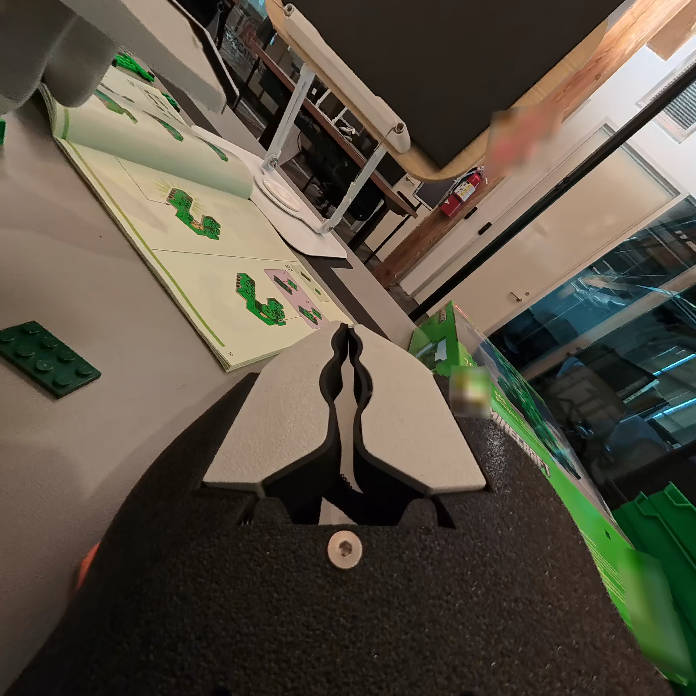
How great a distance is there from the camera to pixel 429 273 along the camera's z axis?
3.588 m

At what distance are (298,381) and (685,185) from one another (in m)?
4.107

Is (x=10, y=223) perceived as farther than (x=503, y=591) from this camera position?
Yes

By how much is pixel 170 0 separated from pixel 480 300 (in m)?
3.764

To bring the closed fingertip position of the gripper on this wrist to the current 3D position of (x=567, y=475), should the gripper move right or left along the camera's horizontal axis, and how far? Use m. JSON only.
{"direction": "right", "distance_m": 0.182}

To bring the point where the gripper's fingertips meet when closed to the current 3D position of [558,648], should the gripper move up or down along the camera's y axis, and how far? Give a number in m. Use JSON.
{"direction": "down", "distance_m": 0.051}

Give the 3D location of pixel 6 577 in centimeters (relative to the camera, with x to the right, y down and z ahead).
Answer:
(-9.1, 6.1, 7.8)

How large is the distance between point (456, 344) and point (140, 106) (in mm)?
399

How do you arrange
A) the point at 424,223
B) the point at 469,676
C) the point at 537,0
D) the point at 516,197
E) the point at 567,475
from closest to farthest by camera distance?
the point at 469,676, the point at 567,475, the point at 537,0, the point at 424,223, the point at 516,197

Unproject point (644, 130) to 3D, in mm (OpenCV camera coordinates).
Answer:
(2609, -1916, 2570)

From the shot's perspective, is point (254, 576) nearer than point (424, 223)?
Yes

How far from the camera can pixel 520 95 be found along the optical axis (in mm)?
301

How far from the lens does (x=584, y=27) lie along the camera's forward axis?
288 millimetres

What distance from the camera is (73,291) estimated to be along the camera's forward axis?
0.454 feet

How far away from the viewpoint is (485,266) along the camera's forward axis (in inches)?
131.89

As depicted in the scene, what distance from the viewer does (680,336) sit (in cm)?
296.5

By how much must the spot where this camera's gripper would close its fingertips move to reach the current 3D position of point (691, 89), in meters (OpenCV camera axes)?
(2.822, -2.115, 2.258)

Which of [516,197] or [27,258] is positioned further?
[516,197]

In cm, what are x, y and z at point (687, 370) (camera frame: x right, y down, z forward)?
(415.0, 27.3, 356.9)

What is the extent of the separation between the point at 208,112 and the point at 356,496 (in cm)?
59.4

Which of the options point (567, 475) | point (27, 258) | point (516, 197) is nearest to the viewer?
point (27, 258)

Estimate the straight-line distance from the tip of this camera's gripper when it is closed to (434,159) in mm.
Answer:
278

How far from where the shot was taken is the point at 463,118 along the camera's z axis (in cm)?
31.0

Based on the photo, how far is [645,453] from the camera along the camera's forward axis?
2569 mm

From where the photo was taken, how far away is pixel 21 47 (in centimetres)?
8.0

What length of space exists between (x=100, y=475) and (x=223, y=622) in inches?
3.69
